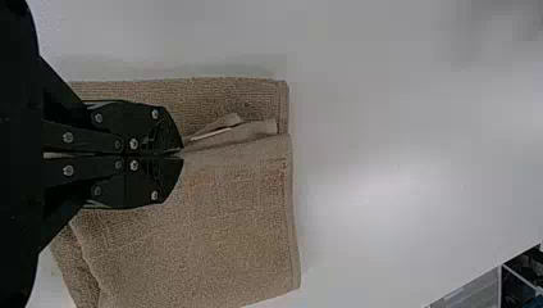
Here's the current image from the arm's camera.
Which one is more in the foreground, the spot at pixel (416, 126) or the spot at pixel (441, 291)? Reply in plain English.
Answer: Looks like the spot at pixel (416, 126).
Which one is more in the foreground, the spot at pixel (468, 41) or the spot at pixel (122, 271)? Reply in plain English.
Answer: Looks like the spot at pixel (122, 271).
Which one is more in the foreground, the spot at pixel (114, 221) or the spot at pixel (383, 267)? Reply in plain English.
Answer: Looks like the spot at pixel (114, 221).
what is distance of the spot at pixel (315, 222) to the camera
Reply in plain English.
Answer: The depth is 30.5cm.
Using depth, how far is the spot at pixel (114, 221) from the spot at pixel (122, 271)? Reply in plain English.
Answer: Estimated: 4.5cm.
